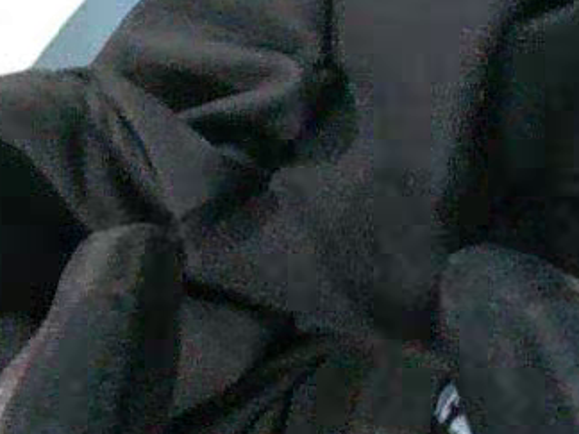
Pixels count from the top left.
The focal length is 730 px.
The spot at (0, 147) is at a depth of 4.7 inches.
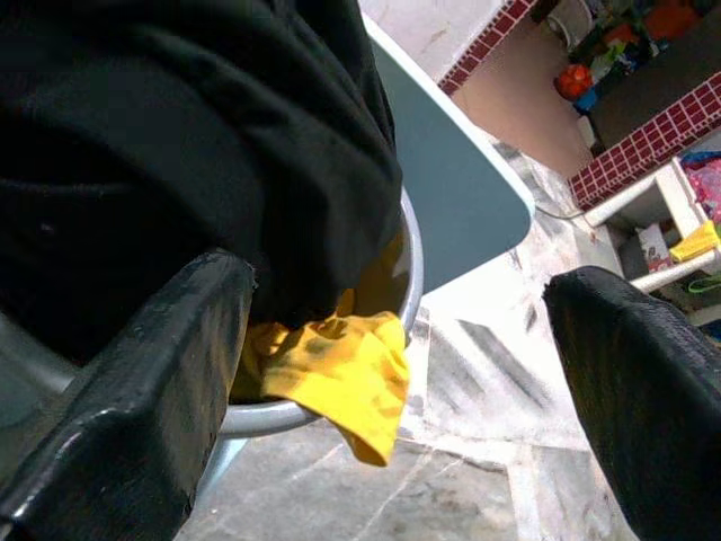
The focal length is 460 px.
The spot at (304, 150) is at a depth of 8.2 inches.
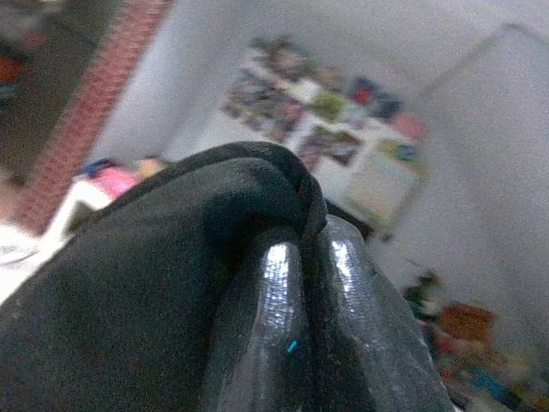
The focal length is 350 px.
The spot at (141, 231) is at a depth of 3.0 inches.
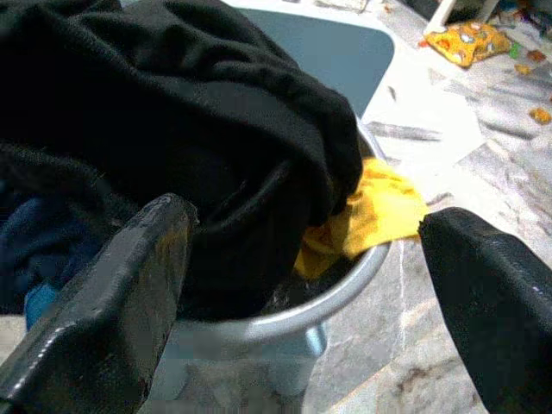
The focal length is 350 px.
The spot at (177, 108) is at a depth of 7.2 inches.
